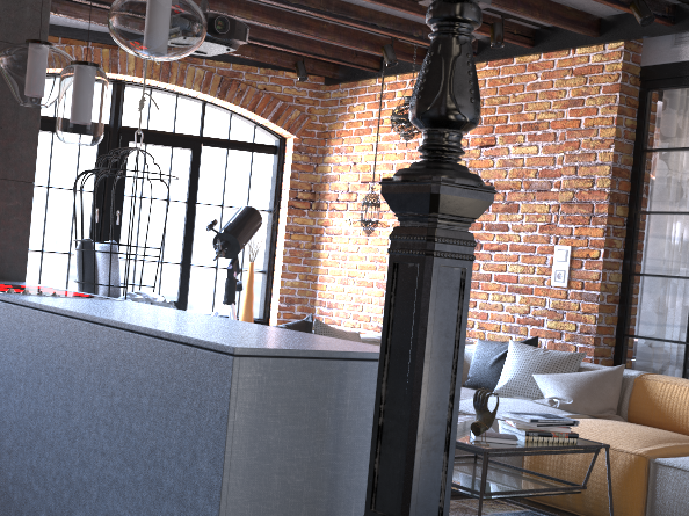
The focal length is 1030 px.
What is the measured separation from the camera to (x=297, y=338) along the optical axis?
2926 millimetres

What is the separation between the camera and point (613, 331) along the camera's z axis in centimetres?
640

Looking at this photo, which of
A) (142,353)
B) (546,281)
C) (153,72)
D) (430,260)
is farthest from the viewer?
(153,72)

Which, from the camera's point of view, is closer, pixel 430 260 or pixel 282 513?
pixel 430 260

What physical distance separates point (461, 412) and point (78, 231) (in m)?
41.1

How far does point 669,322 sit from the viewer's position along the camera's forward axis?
615cm

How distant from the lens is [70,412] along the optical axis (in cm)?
310

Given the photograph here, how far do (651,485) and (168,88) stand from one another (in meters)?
5.21

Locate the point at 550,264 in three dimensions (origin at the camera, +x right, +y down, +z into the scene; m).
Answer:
(1.30, 0.05, 6.62)

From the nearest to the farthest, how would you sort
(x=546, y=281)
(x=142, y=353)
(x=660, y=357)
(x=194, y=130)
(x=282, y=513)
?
1. (x=282, y=513)
2. (x=142, y=353)
3. (x=660, y=357)
4. (x=546, y=281)
5. (x=194, y=130)

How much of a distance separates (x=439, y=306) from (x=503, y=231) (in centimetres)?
467

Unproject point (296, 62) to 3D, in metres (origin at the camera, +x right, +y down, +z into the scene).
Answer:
(-0.38, -1.55, 8.17)

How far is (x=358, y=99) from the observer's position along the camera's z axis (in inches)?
326

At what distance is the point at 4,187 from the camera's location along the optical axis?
16.4 feet

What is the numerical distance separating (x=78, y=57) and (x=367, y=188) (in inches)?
97.0

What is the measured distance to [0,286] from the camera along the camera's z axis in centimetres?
421

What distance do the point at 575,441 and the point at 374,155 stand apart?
160 inches

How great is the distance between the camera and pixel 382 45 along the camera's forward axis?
24.1ft

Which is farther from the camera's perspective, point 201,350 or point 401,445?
point 201,350

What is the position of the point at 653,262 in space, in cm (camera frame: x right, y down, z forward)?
(183, 3, 627)

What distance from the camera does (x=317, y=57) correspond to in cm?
767

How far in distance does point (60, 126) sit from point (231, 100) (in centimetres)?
429
